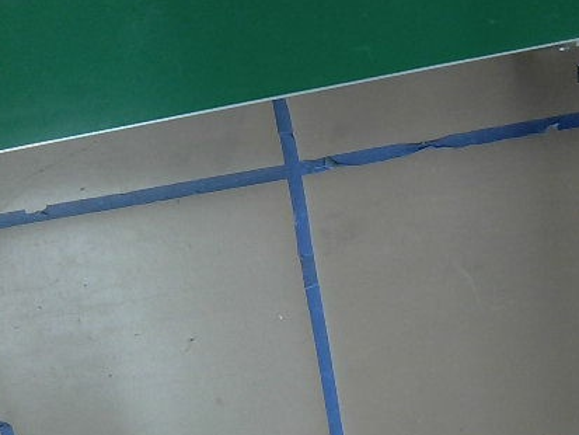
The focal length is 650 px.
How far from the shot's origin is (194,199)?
0.455 metres

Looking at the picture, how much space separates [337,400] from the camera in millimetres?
482

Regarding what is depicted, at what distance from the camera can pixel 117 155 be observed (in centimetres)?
44.9

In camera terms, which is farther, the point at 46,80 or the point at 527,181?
the point at 527,181

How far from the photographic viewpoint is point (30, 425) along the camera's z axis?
0.485 m

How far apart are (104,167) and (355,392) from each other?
0.797ft

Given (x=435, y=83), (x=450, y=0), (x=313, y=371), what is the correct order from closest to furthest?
(x=450, y=0), (x=435, y=83), (x=313, y=371)

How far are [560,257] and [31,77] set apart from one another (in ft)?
1.202

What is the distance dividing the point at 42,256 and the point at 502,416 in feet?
1.171

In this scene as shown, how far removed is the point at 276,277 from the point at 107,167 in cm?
14.1

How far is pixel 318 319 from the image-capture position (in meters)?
0.471

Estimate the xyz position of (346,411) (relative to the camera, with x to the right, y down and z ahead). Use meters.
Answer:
(0.043, 0.145, 0.483)

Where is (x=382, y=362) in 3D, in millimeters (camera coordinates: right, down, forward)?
(68, 107, 477)

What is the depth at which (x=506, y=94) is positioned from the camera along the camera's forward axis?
0.443 meters

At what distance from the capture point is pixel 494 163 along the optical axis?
45.1cm

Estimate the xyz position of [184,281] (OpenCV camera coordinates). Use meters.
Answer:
(-0.075, 0.046, 0.465)

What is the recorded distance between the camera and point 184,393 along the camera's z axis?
0.481m

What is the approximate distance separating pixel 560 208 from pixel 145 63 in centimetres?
29.4

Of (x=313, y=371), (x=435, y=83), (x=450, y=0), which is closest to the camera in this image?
(x=450, y=0)

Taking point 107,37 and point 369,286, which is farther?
point 369,286

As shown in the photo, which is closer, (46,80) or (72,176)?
(46,80)

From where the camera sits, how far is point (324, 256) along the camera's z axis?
0.463m

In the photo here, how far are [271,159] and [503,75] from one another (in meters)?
0.165
